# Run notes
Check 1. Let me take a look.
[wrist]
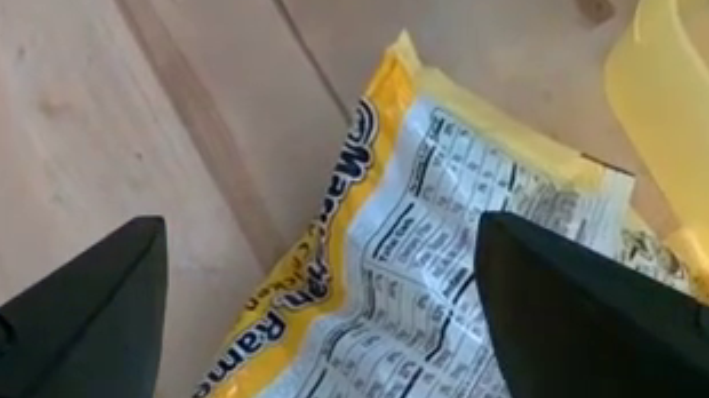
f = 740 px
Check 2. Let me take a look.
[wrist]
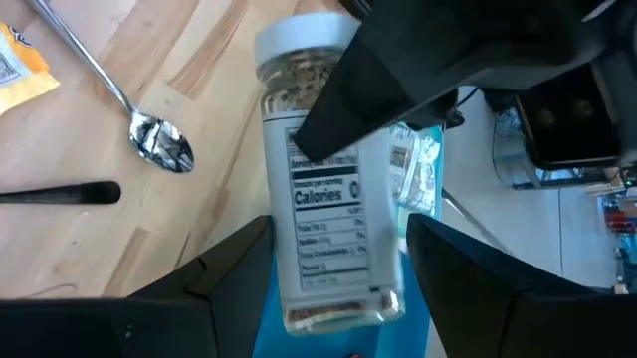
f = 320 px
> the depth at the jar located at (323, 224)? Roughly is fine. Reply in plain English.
The jar located at (323, 224) sits about 11 cm away.
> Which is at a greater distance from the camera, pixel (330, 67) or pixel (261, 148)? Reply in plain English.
Pixel (261, 148) lies farther out.
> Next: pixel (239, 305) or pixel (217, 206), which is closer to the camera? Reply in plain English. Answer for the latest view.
That's pixel (239, 305).
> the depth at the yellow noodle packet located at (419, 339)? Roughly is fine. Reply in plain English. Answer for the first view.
The depth is 17 cm.
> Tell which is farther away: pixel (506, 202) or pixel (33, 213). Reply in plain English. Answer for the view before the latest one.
pixel (33, 213)
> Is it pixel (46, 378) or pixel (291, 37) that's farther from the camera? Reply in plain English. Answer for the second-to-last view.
Pixel (291, 37).
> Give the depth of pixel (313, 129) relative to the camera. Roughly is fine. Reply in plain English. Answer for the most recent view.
Around 10 cm.
